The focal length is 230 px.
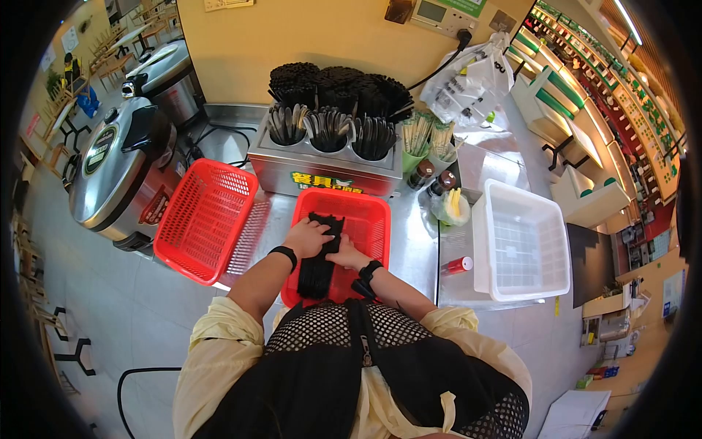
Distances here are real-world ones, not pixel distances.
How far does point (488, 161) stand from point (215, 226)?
554.8 cm

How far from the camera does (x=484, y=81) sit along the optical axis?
492 millimetres

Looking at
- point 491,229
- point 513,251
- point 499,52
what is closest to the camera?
point 499,52

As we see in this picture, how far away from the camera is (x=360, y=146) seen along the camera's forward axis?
23.86 inches

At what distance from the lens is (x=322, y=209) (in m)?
0.693

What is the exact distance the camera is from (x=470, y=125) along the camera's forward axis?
63.1cm

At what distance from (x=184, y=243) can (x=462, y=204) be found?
978 mm

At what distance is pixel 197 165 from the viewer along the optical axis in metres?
0.613

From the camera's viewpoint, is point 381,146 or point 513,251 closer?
point 381,146

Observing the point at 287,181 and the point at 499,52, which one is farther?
the point at 287,181

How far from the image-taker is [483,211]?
2.229 ft

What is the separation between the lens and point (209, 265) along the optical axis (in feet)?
1.795

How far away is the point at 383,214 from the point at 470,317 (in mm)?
383

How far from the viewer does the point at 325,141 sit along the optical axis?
591 millimetres

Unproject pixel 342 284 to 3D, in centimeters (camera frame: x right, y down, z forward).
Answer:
(-3.1, 22.5, 62.6)

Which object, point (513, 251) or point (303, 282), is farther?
point (513, 251)

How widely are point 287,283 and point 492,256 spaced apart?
23.57 inches

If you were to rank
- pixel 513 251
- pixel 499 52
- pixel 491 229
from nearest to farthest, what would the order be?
pixel 499 52
pixel 491 229
pixel 513 251

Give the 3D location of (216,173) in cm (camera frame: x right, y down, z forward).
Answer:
(-44.9, -10.8, 63.4)

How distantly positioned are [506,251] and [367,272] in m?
0.669

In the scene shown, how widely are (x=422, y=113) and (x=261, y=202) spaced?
64.1cm

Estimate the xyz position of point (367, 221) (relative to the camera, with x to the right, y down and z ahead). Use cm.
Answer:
(4.3, 4.6, 69.7)

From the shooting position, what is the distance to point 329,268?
639 mm
